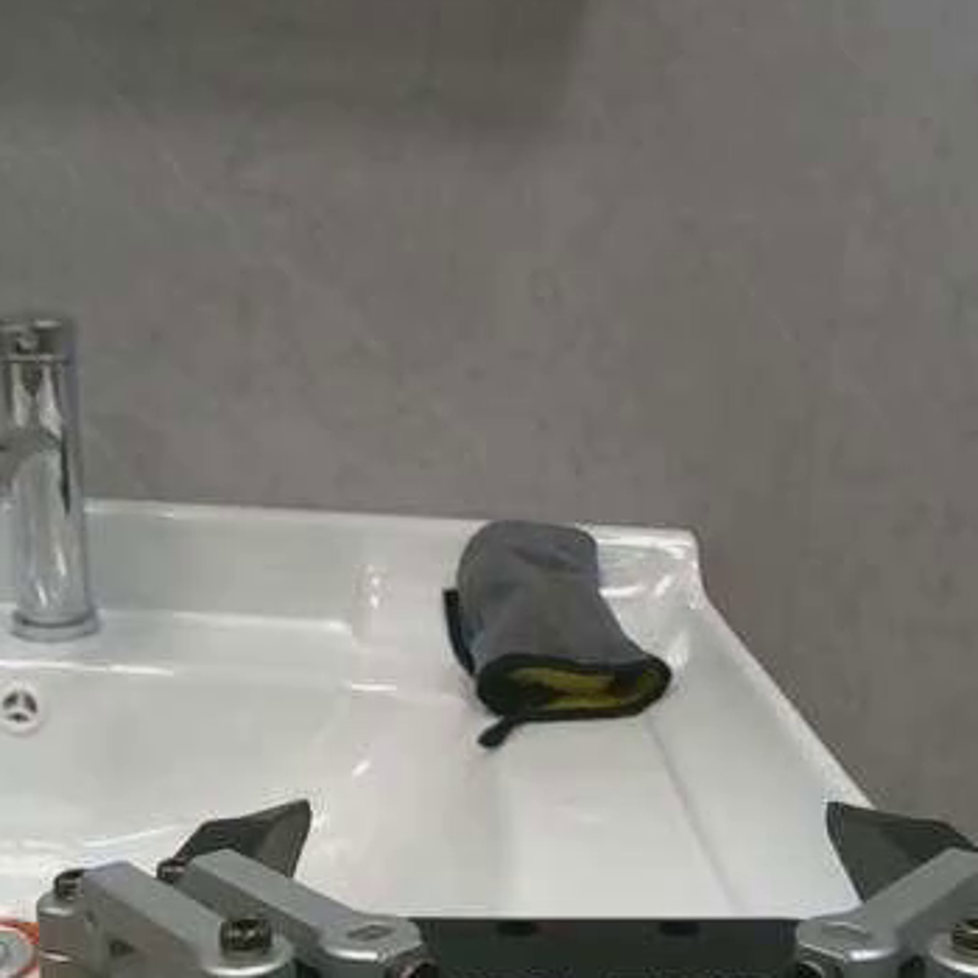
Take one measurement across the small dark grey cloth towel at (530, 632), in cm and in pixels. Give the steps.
Physical span ≈ 8.8 cm
Opposite edges: (462, 664), (605, 599)
Apparent span = √((605 - 462)² + (664 - 599)²) = 157 px
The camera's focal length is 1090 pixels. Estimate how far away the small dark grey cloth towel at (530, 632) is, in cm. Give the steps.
Depth = focal length × physical span / apparent span = 1090 × 8.8 / 157 = 61.1 cm
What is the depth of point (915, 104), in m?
0.671
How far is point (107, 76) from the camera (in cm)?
63.2
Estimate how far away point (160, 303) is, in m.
0.668
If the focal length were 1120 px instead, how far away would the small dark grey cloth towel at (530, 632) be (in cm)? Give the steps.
Depth = focal length × physical span / apparent span = 1120 × 8.8 / 157 = 62.8 cm
